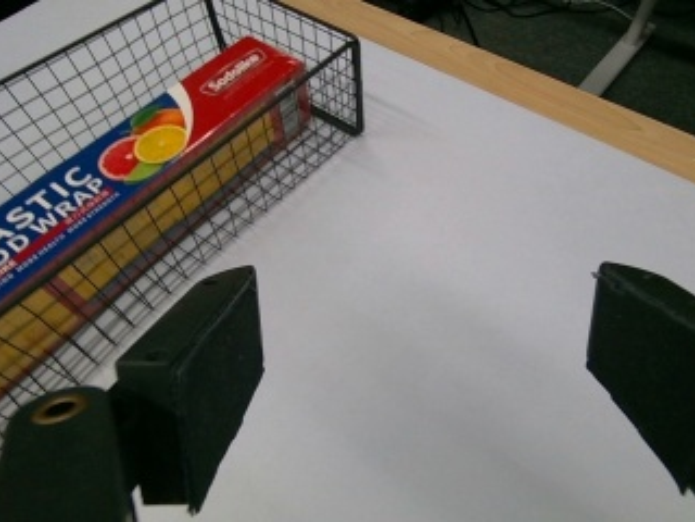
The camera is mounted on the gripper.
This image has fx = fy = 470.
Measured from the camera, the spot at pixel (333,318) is 276 millimetres away.
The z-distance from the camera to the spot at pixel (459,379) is 254 millimetres.
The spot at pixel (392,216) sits 314 millimetres from the camera.
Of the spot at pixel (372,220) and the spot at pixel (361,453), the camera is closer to the spot at pixel (361,453).
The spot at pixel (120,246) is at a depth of 267 millimetres.
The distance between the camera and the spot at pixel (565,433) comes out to 236 millimetres.
